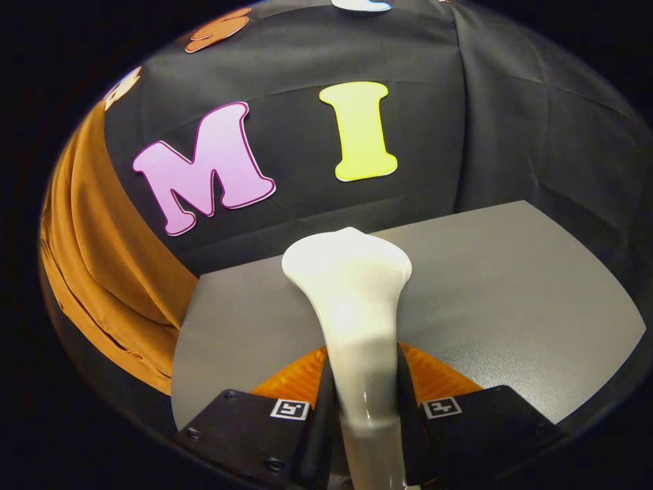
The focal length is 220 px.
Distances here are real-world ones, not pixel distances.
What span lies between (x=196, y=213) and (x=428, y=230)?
56.9 cm

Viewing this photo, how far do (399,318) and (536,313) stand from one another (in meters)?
0.121

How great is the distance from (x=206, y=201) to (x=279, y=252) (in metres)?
0.283

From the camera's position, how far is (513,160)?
0.438 meters

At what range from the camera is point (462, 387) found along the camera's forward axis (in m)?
0.065

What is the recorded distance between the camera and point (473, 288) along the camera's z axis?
0.506ft

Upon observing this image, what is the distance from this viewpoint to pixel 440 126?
1.690 feet

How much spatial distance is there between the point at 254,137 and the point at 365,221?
433 mm

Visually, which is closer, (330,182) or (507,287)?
(507,287)

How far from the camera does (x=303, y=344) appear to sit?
164 millimetres

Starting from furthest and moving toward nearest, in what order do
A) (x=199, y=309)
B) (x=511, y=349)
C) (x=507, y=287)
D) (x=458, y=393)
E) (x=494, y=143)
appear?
1. (x=494, y=143)
2. (x=199, y=309)
3. (x=507, y=287)
4. (x=511, y=349)
5. (x=458, y=393)

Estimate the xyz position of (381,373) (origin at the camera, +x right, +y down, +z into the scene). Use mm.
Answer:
(26, 78, 97)

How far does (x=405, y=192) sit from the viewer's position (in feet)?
2.132

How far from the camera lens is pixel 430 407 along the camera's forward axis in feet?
0.172

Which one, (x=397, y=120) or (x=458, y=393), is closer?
(x=458, y=393)

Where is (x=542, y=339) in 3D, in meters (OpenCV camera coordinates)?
(0.161, 0.084, 0.093)

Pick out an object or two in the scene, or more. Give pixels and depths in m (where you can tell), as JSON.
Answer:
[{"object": "orange-brown fabric garment", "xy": [103, 258]}, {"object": "small square black-and-white marker", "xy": [289, 409], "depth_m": 0.062}, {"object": "slim white plastic steamer handle", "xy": [362, 381], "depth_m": 0.095}, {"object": "flat grey tabletop", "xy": [511, 286], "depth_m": 0.141}]

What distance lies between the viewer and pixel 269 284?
23.3cm
